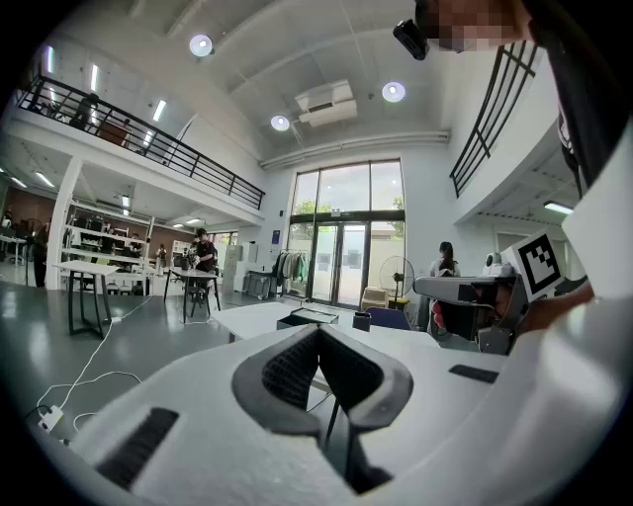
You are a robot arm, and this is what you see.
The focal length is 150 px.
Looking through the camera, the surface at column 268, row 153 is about 17.2 feet away.
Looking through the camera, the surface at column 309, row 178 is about 16.7 feet away.
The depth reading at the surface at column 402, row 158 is 11.8 feet.
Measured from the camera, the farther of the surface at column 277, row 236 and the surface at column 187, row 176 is the surface at column 277, row 236.
